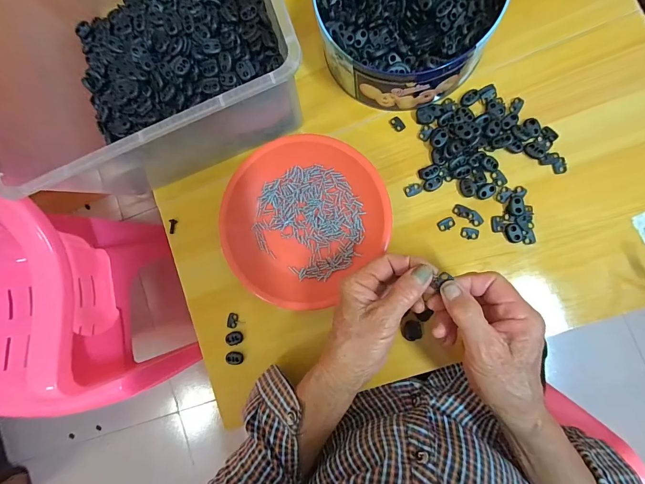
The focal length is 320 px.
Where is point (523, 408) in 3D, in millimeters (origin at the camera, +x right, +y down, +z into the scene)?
(157, 130, 248)

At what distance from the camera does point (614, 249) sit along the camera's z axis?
0.331 m

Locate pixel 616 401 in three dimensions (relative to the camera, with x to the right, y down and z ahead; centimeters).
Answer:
(77.8, 42.1, 84.2)

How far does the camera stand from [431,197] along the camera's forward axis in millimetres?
364

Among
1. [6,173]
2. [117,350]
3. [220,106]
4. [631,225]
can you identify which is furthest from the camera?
[117,350]

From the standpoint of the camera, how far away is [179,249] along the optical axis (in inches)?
16.04

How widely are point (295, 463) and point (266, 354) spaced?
119 mm

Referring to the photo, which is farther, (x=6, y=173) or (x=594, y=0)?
(x=594, y=0)

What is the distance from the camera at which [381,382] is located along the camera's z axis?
374mm

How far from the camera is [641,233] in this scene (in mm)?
329

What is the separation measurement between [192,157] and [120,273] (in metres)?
0.398

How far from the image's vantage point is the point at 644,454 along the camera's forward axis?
2.639ft

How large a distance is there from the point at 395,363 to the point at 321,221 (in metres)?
0.187

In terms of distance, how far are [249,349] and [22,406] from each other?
57.0 cm

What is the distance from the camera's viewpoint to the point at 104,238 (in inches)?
27.87

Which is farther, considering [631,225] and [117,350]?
[117,350]

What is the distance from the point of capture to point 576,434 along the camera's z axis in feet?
1.075

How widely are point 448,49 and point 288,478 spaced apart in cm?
45.4

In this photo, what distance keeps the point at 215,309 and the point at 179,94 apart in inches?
9.96

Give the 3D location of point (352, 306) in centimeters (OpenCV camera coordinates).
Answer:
(2.6, 5.6, 27.4)

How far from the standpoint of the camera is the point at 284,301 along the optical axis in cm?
36.6

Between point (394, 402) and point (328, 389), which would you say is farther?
point (394, 402)

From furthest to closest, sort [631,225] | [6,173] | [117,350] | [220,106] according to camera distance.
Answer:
[117,350] → [631,225] → [6,173] → [220,106]
